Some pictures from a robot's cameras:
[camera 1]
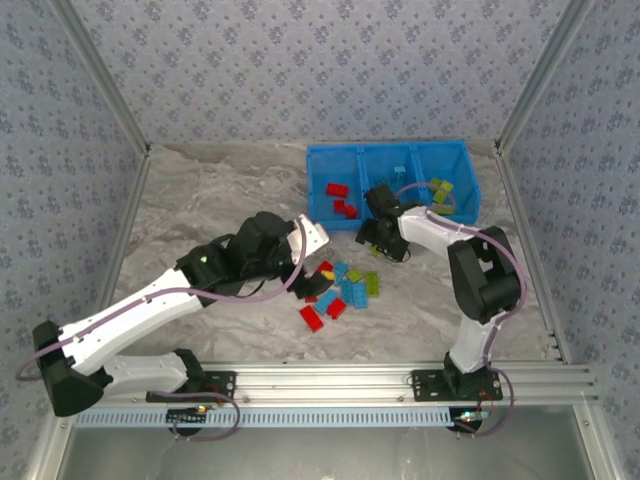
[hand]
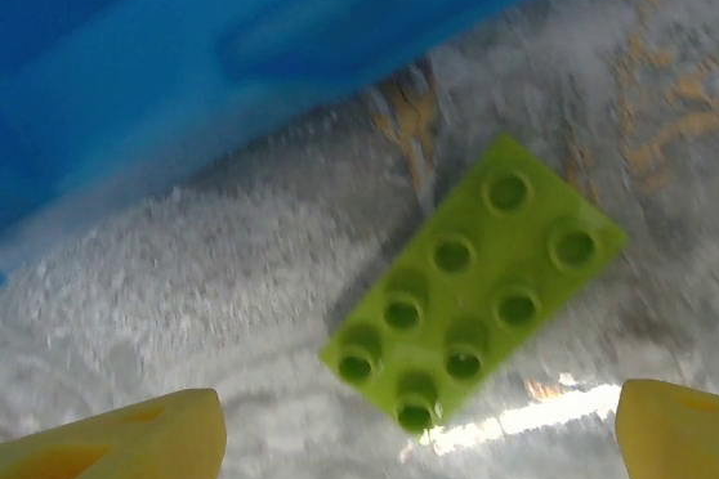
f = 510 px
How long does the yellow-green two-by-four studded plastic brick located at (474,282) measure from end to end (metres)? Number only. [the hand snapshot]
0.06
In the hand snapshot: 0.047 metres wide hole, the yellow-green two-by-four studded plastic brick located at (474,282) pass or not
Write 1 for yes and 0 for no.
1
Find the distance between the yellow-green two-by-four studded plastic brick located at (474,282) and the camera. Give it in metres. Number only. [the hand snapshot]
0.10
